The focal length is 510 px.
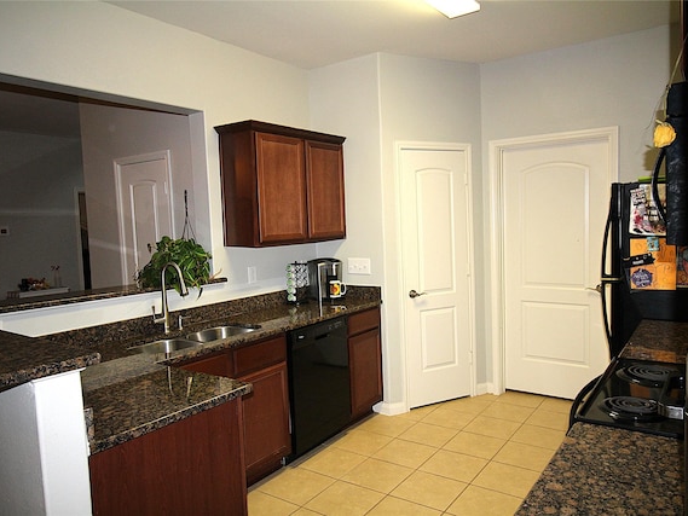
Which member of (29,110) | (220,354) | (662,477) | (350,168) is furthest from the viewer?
(29,110)

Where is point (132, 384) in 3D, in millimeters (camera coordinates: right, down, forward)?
(-818, 490, 1953)

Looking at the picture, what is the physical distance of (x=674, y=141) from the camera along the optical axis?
929 millimetres

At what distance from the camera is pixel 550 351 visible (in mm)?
4273

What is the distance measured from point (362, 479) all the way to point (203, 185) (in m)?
2.16

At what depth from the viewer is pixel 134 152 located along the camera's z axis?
14.0ft

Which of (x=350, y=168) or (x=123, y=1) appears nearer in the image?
(x=123, y=1)

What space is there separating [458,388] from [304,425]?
5.39 feet

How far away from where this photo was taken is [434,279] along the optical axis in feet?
13.7

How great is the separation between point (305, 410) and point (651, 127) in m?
3.15

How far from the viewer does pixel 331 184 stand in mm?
3984

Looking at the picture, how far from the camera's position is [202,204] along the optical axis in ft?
11.4

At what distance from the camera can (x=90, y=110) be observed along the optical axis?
4672 mm

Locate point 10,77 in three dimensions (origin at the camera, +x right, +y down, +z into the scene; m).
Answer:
(-1.64, -0.88, 2.47)

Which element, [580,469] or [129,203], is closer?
[580,469]

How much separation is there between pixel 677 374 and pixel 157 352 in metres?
2.49

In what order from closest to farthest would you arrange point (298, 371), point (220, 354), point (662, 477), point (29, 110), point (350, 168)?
1. point (662, 477)
2. point (220, 354)
3. point (298, 371)
4. point (350, 168)
5. point (29, 110)

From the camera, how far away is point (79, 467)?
135cm

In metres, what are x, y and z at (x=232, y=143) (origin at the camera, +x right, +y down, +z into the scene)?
(-0.75, -0.78, 3.41)

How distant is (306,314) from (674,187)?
2.77 m

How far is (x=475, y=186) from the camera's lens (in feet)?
14.2

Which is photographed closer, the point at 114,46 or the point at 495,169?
the point at 114,46

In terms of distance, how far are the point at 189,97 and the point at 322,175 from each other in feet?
3.66
